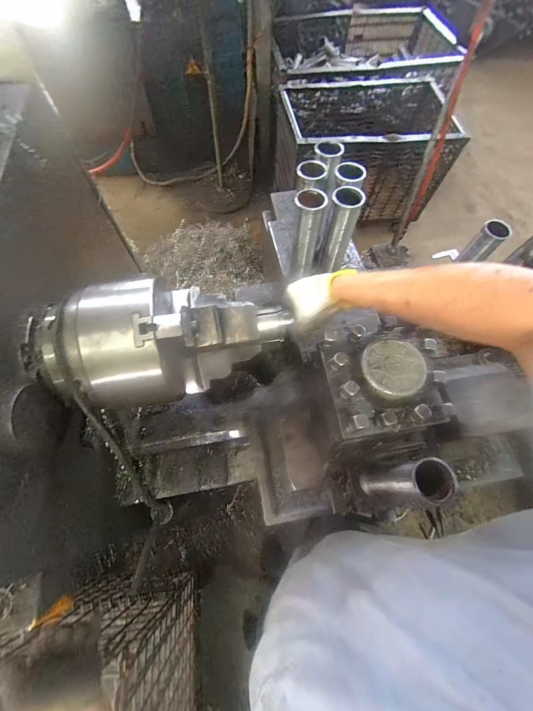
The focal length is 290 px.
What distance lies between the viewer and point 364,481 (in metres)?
0.49

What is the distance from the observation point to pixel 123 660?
494mm

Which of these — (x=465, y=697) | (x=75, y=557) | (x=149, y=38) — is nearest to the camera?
(x=465, y=697)

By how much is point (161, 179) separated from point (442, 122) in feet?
6.56

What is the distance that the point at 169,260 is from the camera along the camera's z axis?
1.29 m

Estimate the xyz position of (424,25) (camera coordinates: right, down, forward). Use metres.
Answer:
(0.954, -1.990, 1.727)

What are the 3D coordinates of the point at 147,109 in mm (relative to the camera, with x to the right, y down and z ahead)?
(-731, -1503, 1752)

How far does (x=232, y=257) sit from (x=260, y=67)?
1195mm

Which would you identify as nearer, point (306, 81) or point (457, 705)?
point (457, 705)

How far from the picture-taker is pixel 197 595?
1.03 m

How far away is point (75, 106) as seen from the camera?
1634 mm

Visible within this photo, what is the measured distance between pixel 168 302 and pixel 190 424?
24.4 cm

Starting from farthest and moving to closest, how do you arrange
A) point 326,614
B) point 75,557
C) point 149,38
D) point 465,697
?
1. point 149,38
2. point 75,557
3. point 326,614
4. point 465,697

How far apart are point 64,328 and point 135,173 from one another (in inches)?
84.24

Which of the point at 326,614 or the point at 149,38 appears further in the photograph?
the point at 149,38

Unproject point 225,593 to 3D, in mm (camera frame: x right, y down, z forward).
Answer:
(-160, 918, 1106)

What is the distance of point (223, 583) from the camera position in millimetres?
1123

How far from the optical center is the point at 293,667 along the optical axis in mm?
242

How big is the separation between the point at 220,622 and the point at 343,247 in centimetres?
132.9

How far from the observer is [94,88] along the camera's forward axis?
1619 mm

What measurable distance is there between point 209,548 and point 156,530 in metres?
0.23

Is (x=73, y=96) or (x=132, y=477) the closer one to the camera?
(x=132, y=477)

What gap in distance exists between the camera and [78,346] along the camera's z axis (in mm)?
373
